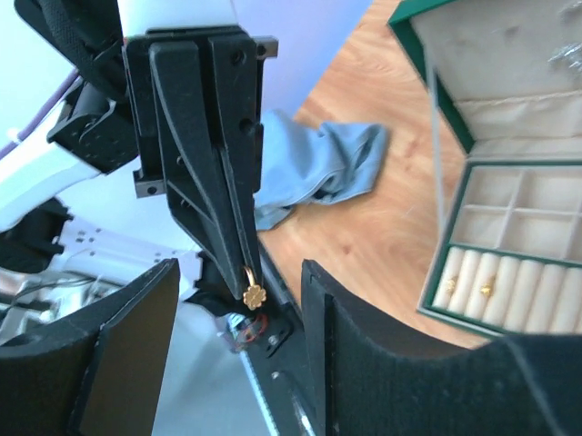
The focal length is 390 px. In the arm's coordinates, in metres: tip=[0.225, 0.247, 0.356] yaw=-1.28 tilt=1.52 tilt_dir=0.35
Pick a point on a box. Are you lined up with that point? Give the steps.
Box: at (536, 270)
Where the gripper would land, going straight down: (535, 397)
Offset right in the image ≈ 0.051 m
Offset up in the image ≈ 0.083 m
Image right, in the arm's axes = (cos(yaw), sin(yaw)) = (cos(-1.28), sin(-1.28)) = (0.287, -0.958)
Image up, in the arm's axes = (-sin(yaw), cos(yaw)) = (0.958, 0.287)
Move = offset right * image right + offset up * image up = 0.051 * (0.287, -0.958) + 0.083 * (0.958, 0.287) = (0.094, -0.025) m
Goal = tip + move = (0.225, 0.247) + (0.094, -0.025) = (0.319, 0.222) m
Distance to move = sqrt(0.094^2 + (-0.025)^2) = 0.097 m
Lined up (within 0.02 m)? 0.097 >= 0.02, so no
